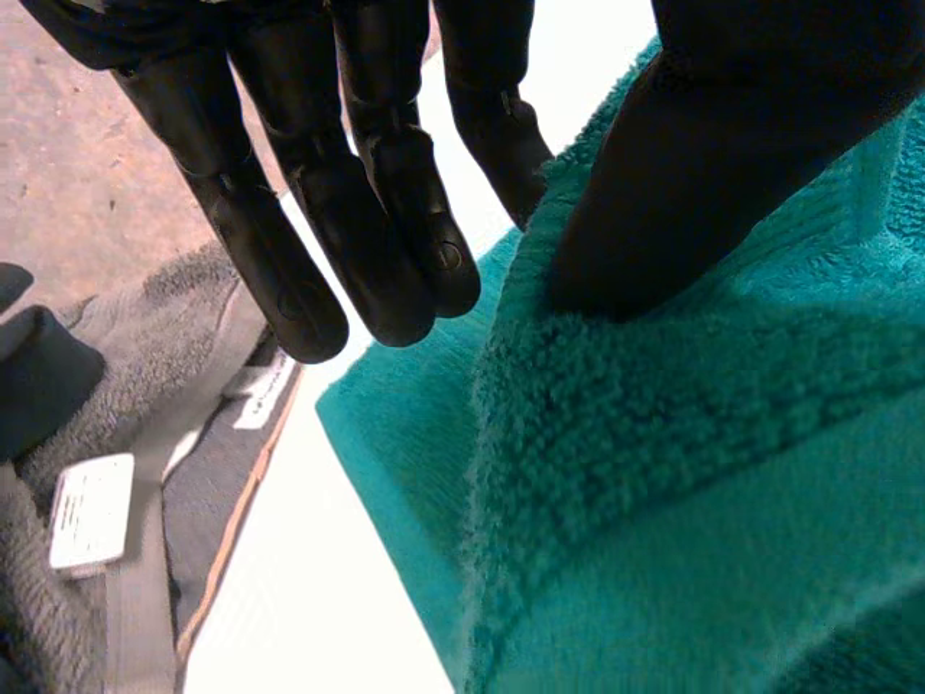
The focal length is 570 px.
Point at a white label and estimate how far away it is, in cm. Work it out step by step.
Location: (94, 487)
Edge pixels: (84, 574), (96, 459)
Size in the image = sqrt((96 - 84)^2 + (574 - 459)^2) = 116 px
True size ≈ 4.5 cm
Depth = focal length * true size / size in the image = 570 * 4.5 / 116 = 22.1 cm
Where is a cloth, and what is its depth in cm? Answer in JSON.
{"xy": [152, 328], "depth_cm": 25.9}
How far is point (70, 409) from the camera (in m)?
0.222
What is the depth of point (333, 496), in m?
0.208
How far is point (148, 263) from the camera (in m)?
0.558
